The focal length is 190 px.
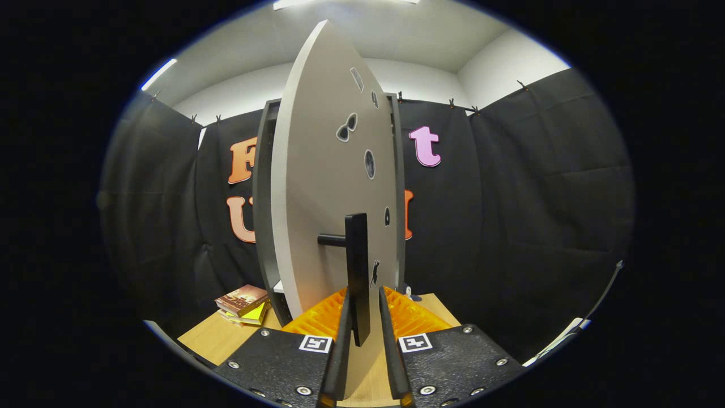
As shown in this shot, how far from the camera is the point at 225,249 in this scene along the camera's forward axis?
0.874 meters

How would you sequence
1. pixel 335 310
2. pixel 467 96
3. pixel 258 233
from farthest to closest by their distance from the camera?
pixel 467 96, pixel 258 233, pixel 335 310

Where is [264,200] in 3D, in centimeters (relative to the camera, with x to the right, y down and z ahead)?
(-27.6, -3.2, 44.3)

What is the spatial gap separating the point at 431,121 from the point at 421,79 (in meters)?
0.876

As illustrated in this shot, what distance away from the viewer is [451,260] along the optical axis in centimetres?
95.4

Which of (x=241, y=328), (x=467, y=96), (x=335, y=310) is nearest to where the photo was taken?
(x=335, y=310)

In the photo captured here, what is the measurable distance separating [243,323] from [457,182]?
133.5 cm

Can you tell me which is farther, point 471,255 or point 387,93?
point 471,255

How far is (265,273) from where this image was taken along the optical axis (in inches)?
16.22

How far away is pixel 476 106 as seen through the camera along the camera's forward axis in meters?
0.955

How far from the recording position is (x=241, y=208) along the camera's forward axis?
86.3cm

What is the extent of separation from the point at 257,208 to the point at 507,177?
3.761ft

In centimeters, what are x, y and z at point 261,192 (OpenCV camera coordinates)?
(-27.6, -5.6, 42.5)

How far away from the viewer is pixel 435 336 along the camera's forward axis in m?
0.062

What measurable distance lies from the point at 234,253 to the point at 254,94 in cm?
145.6

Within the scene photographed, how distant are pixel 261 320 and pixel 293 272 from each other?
0.725 metres

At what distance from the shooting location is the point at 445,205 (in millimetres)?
957

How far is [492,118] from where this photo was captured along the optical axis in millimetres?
830

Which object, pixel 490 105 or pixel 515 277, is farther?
pixel 490 105

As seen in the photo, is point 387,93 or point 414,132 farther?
point 414,132

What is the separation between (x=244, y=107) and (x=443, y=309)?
2.027 meters

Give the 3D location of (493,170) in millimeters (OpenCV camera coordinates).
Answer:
(745, -276, 896)

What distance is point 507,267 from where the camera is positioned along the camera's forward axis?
2.512 ft
